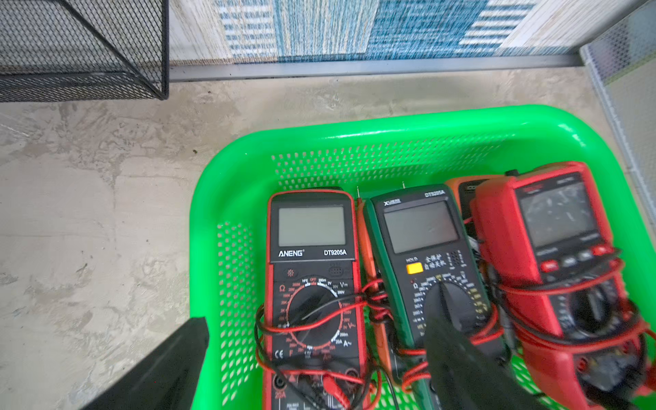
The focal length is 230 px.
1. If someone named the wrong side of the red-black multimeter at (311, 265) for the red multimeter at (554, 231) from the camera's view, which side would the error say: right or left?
Left
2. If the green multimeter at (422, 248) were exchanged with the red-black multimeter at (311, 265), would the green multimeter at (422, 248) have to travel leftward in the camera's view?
Yes
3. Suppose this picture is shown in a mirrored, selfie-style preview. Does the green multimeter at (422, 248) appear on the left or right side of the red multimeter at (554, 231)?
Right
